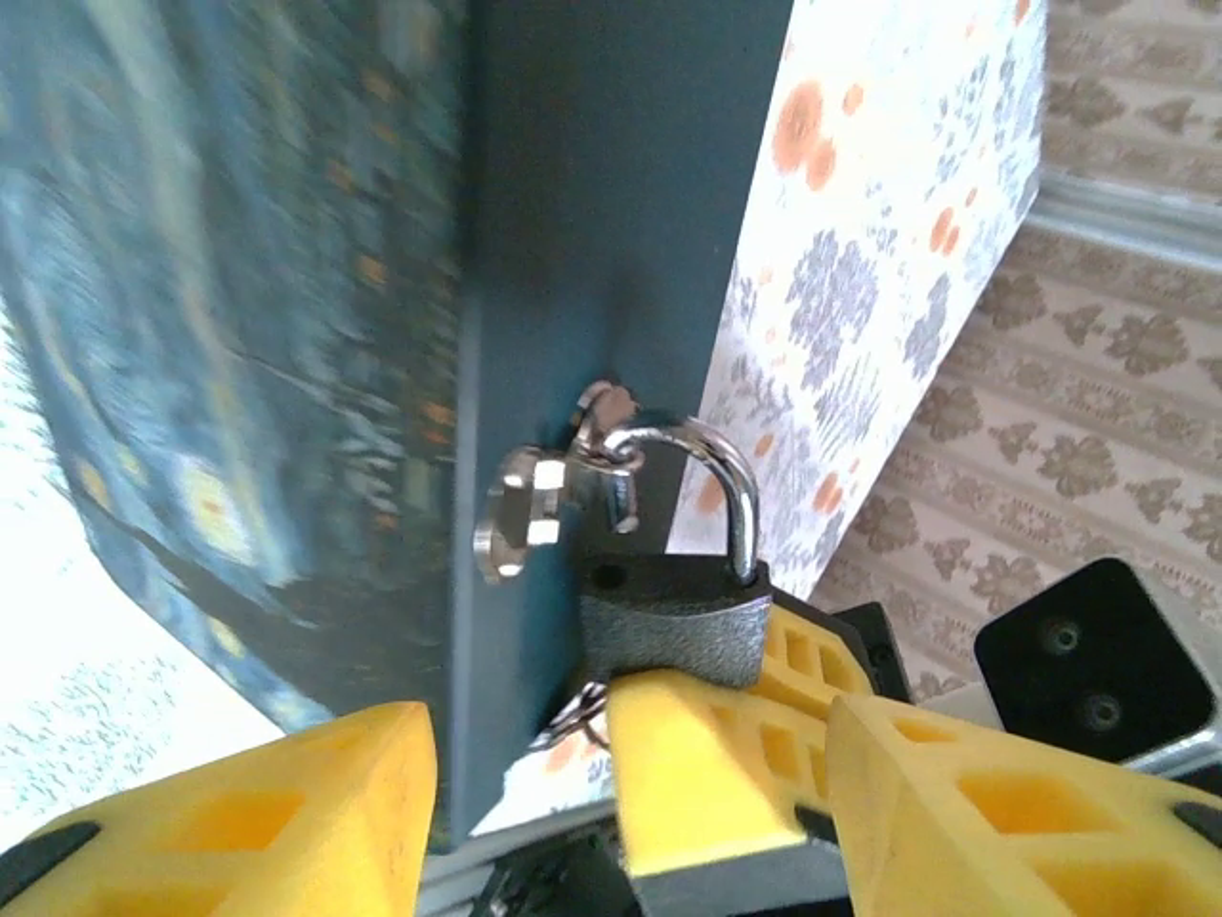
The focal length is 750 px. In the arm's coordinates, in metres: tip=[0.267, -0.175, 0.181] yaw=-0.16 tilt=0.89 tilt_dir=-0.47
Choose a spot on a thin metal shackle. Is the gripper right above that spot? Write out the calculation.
Thin metal shackle: pixel (646, 421)
Going straight down, the gripper lands at: (469, 608)
Offset right in the image ≈ 0.038 m
Offset up in the image ≈ 0.013 m
Image right, in the arm's axes = (cos(yaw), sin(yaw)) = (cos(-0.16), sin(-0.16)) = (0.987, -0.159)
Image up, in the arm's axes = (-sin(yaw), cos(yaw)) = (0.159, 0.987)
Move = offset right · image right + offset up · image up = 0.038 · (0.987, -0.159) + 0.013 · (0.159, 0.987) = (0.040, 0.007) m
Goal = tip + move = (0.267, -0.175) + (0.040, 0.007) = (0.307, -0.168) m
Length of the move = √(0.040² + 0.007²) = 0.041 m
Lined up (within 0.02 m)? 0.041 ≥ 0.02, so no
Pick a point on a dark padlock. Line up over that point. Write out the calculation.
Dark padlock: pixel (690, 612)
Going straight down, the gripper lands at: (469, 608)
Offset right in the image ≈ 0.026 m
Offset up in the image ≈ -0.009 m
Image right, in the arm's axes = (cos(yaw), sin(yaw)) = (cos(-0.16), sin(-0.16)) = (0.987, -0.159)
Image up, in the arm's axes = (-sin(yaw), cos(yaw)) = (0.159, 0.987)
Move = offset right · image right + offset up · image up = 0.026 · (0.987, -0.159) + (-0.009) · (0.159, 0.987) = (0.024, -0.013) m
Goal = tip + move = (0.267, -0.175) + (0.024, -0.013) = (0.291, -0.188) m
Length of the move = √(0.024² + (-0.013)²) = 0.027 m
Lined up to begin with (within 0.02 m)? 0.027 ≥ 0.02, so no
